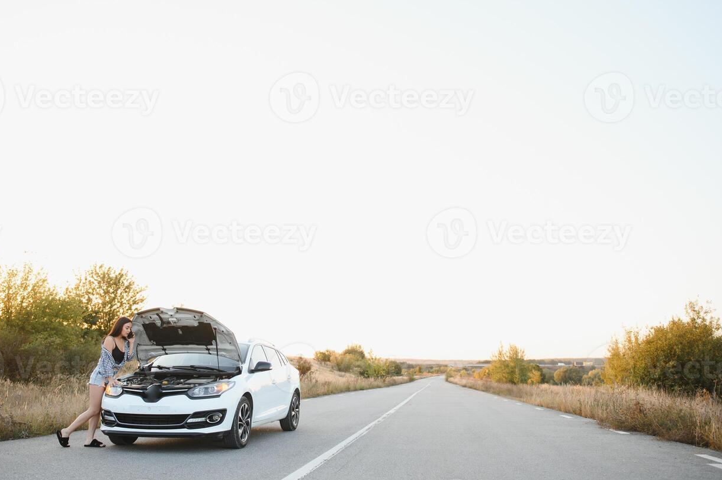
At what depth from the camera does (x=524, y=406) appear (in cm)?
2198

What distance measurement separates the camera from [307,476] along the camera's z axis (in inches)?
248

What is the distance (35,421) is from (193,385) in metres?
3.58

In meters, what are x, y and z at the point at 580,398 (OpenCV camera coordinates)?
(7.36, 5.34, 19.06)

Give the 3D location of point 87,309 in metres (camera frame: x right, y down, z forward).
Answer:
(-14.14, 3.58, 28.14)

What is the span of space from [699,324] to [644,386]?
384 cm

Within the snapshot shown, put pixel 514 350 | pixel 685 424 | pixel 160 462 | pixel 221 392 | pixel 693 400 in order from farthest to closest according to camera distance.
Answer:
pixel 514 350, pixel 693 400, pixel 685 424, pixel 221 392, pixel 160 462

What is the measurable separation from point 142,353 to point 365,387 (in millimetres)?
36599

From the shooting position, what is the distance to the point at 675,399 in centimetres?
1372

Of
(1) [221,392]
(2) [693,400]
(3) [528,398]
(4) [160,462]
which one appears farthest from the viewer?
(3) [528,398]

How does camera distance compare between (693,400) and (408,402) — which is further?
(408,402)

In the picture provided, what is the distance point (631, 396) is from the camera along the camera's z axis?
14513mm

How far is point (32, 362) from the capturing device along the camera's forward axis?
70.6 feet

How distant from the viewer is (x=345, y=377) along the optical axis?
2159 inches

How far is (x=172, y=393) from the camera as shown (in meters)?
8.09

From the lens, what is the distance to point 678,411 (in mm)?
11243

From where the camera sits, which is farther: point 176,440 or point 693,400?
point 693,400

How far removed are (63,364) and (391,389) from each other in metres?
26.8

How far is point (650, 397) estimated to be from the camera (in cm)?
1447

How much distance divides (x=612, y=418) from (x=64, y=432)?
37.6 feet

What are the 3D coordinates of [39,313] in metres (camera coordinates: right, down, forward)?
(-13.23, 3.04, 22.32)

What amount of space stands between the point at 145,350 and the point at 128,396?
1.68 m

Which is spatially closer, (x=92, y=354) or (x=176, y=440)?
(x=176, y=440)
